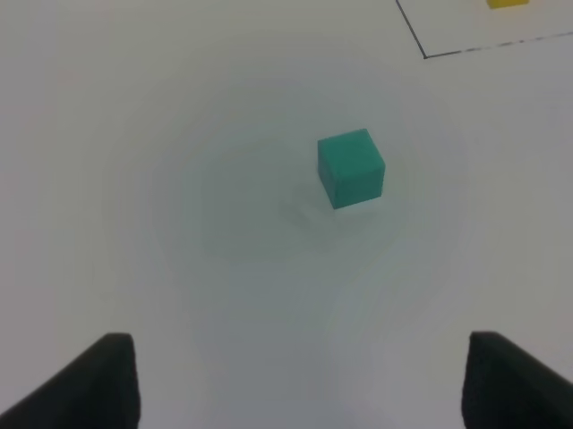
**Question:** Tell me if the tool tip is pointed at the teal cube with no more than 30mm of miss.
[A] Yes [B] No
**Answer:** B

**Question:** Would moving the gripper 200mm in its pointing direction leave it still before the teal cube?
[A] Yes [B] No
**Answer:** A

